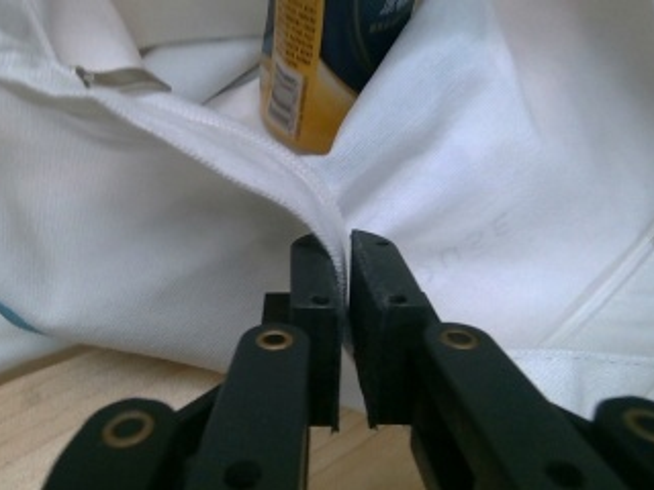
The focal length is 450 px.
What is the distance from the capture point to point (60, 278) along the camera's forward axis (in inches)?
4.11

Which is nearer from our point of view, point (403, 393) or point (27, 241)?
point (403, 393)

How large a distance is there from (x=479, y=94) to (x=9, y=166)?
140 mm

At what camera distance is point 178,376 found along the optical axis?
0.144 meters

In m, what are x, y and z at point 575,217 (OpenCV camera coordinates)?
(0.096, -0.011, 0.179)

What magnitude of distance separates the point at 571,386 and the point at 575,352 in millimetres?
16

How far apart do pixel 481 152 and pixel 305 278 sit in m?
0.096

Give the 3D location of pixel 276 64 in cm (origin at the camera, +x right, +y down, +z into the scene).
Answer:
(-1.9, -6.9, 16.8)

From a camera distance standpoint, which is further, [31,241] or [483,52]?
[483,52]

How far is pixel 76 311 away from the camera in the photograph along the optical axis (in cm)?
11.4

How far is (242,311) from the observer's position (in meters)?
0.118

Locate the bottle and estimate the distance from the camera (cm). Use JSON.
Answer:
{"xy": [309, 70], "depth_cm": 16.1}

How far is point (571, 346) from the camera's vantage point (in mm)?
163

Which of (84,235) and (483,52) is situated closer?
(84,235)

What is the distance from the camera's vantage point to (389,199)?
0.146 metres

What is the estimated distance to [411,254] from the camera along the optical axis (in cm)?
15.8

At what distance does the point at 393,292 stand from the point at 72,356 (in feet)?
0.409

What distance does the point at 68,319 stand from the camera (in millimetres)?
119
